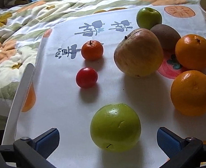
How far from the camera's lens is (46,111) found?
0.801 ft

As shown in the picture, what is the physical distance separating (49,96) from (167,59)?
0.682ft

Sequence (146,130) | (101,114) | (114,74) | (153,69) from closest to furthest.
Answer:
(101,114), (146,130), (153,69), (114,74)

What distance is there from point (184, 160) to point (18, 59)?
2.685ft

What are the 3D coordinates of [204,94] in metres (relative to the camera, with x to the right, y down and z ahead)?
(0.118, 0.011, 0.169)

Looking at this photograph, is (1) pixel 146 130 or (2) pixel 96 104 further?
(2) pixel 96 104

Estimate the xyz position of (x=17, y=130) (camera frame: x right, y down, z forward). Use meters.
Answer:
(-0.120, 0.062, 0.205)

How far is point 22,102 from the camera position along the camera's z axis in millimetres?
231

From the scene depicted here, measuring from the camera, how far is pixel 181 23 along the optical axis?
33.9cm

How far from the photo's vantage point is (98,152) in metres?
0.189

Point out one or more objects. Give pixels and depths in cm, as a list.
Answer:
- big yellowish apple [139,53]: 20.5 cm
- tabletop [66,107]: 24.2 cm
- kiwi [166,37]: 26.7 cm

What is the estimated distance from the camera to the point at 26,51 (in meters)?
0.748

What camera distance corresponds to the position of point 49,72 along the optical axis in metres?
0.302

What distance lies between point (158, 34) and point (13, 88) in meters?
0.545

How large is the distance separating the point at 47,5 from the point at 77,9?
26.3 centimetres

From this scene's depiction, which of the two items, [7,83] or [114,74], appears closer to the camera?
[114,74]

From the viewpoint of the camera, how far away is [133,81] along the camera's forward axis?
0.251 meters

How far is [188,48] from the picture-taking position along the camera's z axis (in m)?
0.220
